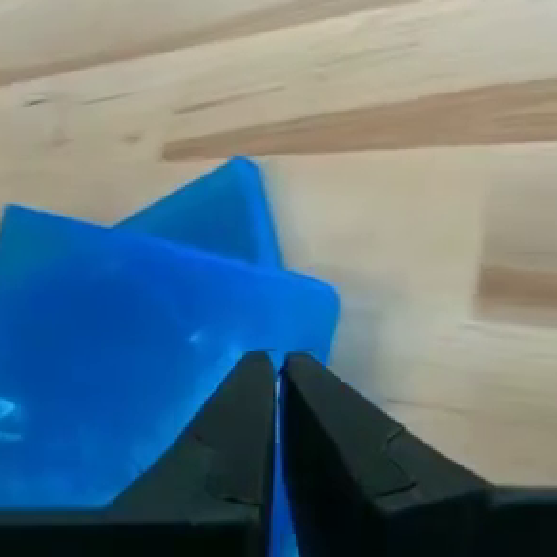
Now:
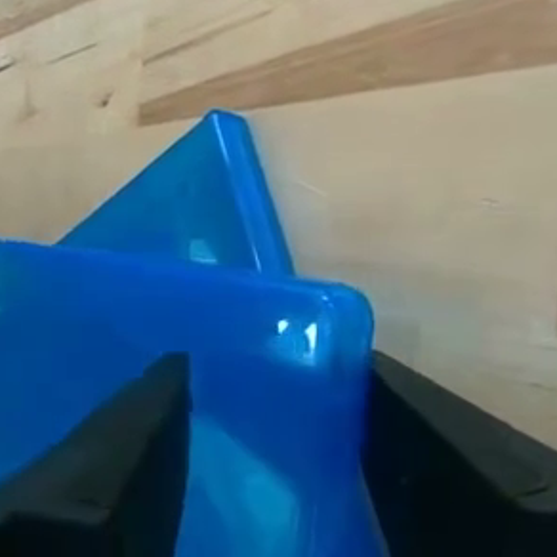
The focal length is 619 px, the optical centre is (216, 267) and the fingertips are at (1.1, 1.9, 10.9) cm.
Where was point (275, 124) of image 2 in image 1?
[280, 169]
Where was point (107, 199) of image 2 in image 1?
[142, 209]
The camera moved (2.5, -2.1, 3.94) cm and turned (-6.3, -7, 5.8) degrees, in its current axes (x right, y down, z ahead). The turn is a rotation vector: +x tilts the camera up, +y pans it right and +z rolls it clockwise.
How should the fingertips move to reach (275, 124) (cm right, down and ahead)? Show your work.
Same point in image 1: (280, 169)
Lens distortion: small
Corrected for the turn = (280, 169) rotated by (6.3, 7, -5.8) degrees = (346, 85)
Shift in x = 346 − 275 = 71 px
Pixels from centre = 346 − 216 = 130 px
Depth = (focal length × move right − pixels from centre × move ahead) / shift = (619 × 2.5 − 130 × 3.94) / 71 = (1547.5 − 512.2) / 71 = 1035.3 / 71 = 14.6 cm
Right of the camera = (x − centre x) × depth / focal length = (275 − 216) × 14.6 / 619 = 1.4 cm
Down from the camera = (y − centre y) × depth / focal length = (124 − 267) × 14.6 / 619 = -3.4 cm
Offset = (right, down, depth) − fingertips = (1.4, -3.4, 14.6) − (1.1, 1.9, 10.9) = (0.3, -5.3, 3.7) cm
Would the fingertips close on that exact spot? no
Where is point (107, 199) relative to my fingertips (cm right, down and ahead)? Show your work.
Same point in image 1: (142, 209)
Lens distortion: small
Corrected for the turn = (142, 209) rotated by (6.3, 7, -5.8) degrees = (208, 144)
Shift in x = 208 − 107 = 101 px
Pixels from centre = 208 − 216 = -8 px
Depth = (focal length × move right − pixels from centre × move ahead) / shift = (619 × 2.5 − (-8) × 3.94) / 101 = (1547.5 − (-31.52)) / 101 = 1579.02 / 101 = 15.6 cm
Right of the camera = (x − centre x) × depth / focal length = (107 − 216) × 15.6 / 619 = -2.7 cm
Down from the camera = (y − centre y) × depth / focal length = (199 − 267) × 15.6 / 619 = -1.7 cm
Offset = (right, down, depth) − fingertips = (-2.7, -1.7, 15.6) − (1.1, 1.9, 10.9) = (-3.8, -3.6, 4.7) cm
Would the fingertips close on that exact spot? no
